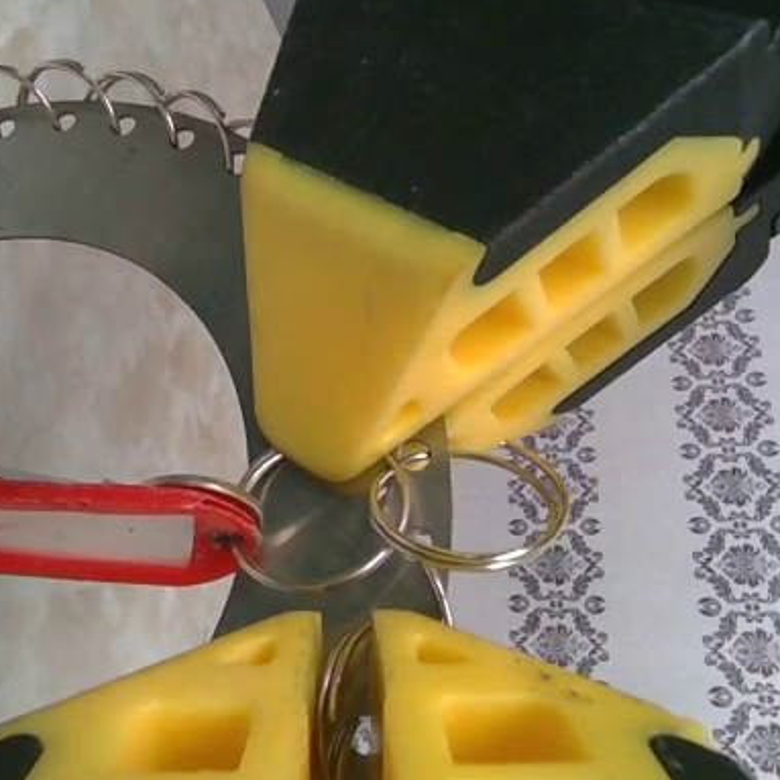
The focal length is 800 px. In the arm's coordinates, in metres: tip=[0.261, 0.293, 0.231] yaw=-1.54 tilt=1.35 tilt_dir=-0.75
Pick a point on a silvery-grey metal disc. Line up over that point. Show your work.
Silvery-grey metal disc: at (143, 198)
Spot straight below the gripper: left of the picture
Gap right in the picture ≈ 0.013 m
Gap up in the picture ≈ 0.073 m
Picture right, in the arm's axes = (cos(yaw), sin(yaw)) = (cos(-1.54), sin(-1.54)) = (0.031, -1.000)
Picture up, in the arm's axes = (-sin(yaw), cos(yaw)) = (1.000, 0.031)
Move = gap right · picture right + gap up · picture up = 0.013 · (0.031, -1.000) + 0.073 · (1.000, 0.031) = (0.073, -0.011) m
Target = tip + move = (0.261, 0.293) + (0.073, -0.011) = (0.334, 0.282) m
Length of the move = √(0.073² + (-0.011)²) = 0.074 m
Lined up already (within 0.02 m)? 0.074 ≥ 0.02, so no
